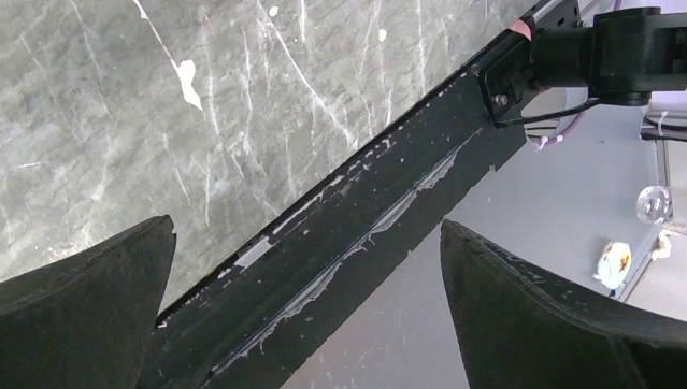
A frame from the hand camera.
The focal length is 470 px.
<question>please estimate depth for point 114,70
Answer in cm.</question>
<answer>Its depth is about 27.1 centimeters.</answer>
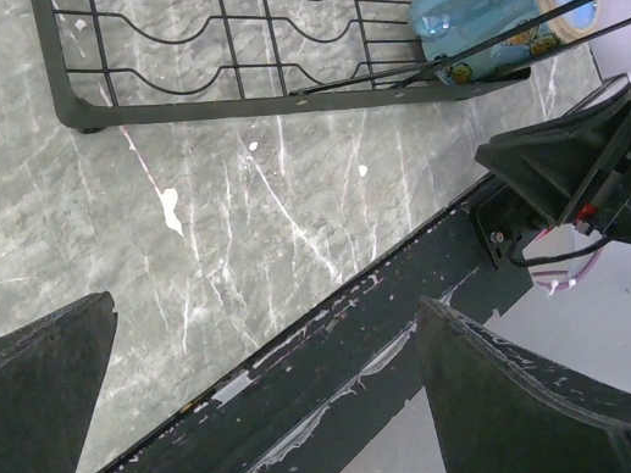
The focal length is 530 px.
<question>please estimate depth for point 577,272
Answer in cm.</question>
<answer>Its depth is about 62.8 centimeters.</answer>
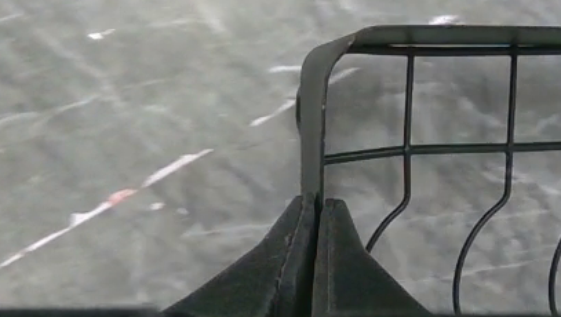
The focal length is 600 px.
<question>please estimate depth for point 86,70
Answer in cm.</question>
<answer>Its depth is about 19.9 centimeters.</answer>
